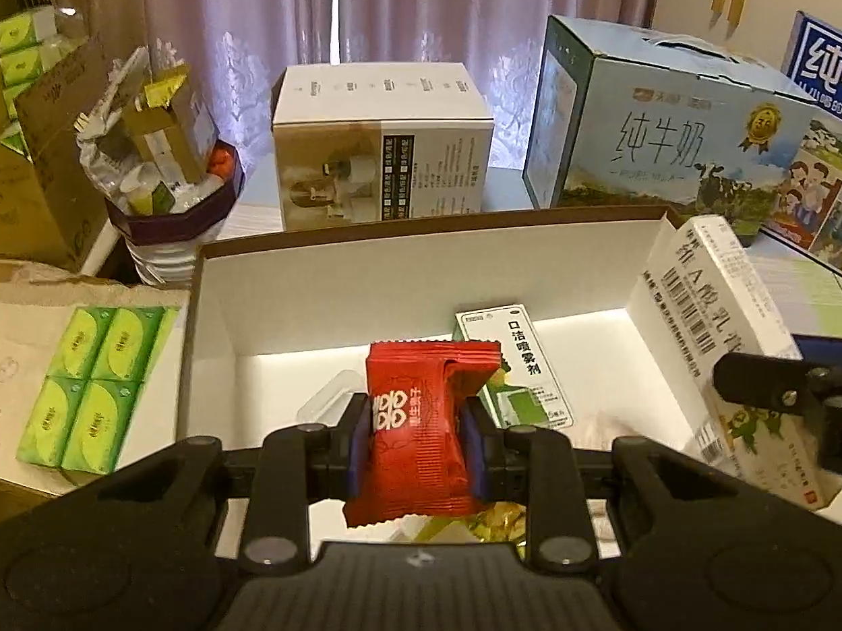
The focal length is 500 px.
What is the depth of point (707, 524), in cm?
5.9
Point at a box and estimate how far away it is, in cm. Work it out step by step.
Pixel: (371, 141)
Edge pixels: (275, 149), (492, 131)
Size in pixels = √((492 - 275)² + (149 - 131)²) = 218 px
Real size ≈ 17.8 cm
Depth = focal length · real size / size in pixels = 500 · 17.8 / 218 = 40.8 cm
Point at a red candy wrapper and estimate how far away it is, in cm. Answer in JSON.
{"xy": [419, 384], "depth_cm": 14.4}
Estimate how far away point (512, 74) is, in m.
1.317
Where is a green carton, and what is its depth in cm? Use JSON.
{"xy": [104, 411], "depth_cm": 51.4}
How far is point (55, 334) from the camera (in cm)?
70.2
